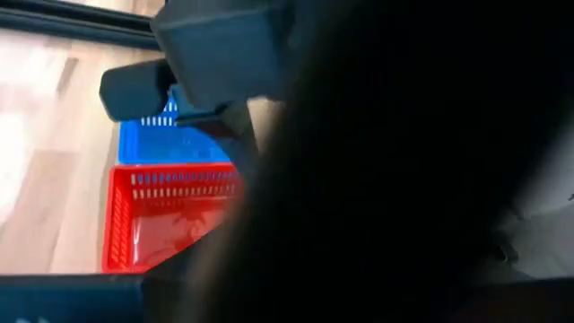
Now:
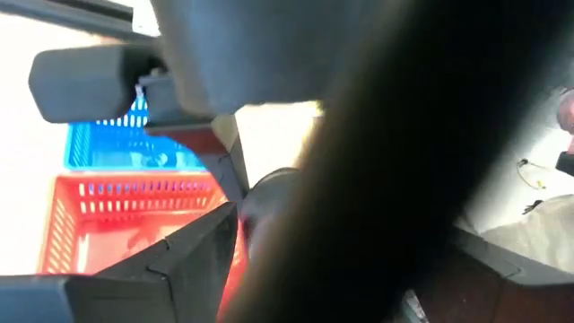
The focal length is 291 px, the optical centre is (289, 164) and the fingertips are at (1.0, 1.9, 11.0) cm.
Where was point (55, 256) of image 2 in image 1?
[116, 235]
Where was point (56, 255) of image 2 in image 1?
[117, 234]
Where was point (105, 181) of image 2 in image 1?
[151, 172]
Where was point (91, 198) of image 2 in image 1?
[141, 186]
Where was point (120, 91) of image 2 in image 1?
[157, 94]
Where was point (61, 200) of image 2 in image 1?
[118, 188]
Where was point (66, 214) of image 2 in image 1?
[123, 200]
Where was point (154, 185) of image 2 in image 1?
[190, 174]
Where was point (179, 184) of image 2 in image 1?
[211, 173]
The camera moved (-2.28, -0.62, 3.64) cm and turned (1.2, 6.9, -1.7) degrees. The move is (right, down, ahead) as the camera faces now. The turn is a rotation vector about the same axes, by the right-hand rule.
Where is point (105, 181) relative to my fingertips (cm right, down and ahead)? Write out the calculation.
In image 1: (151, 172)
Lens distortion: small
Without the rotation = (151, 172) rotated by (-1.2, -6.9, 1.7) degrees = (105, 174)
Shift in y = 174 - 181 = -7 px, too small to triangulate
Depth by eye ~ 26.9 cm
Right of the camera ~ -17.2 cm
Down from the camera ~ 1.6 cm
Offset = (right, down, depth) - fingertips = (-17.2, 1.6, 26.9) - (1.0, 1.9, 11.0) = (-18.2, -0.3, 15.9) cm
Would the fingertips close on that exact spot? no
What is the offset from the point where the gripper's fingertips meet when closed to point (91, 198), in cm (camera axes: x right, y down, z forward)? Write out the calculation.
In image 1: (141, 186)
Lens distortion: small
Without the rotation = (141, 186) rotated by (-1.2, -6.9, 1.7) degrees = (93, 189)
Shift in y = 189 - 198 = -9 px, too small to triangulate
Depth by eye ~ 27.6 cm
Right of the camera = (x - centre x) * depth / focal length = (91 - 289) * 27.6 / 291 = -18.8 cm
Down from the camera = (y - centre y) * depth / focal length = (198 - 164) * 27.6 / 291 = 3.2 cm
Offset = (right, down, depth) - fingertips = (-18.8, 3.2, 27.6) - (1.0, 1.9, 11.0) = (-19.8, 1.3, 16.6) cm
Would the fingertips close on that exact spot? no
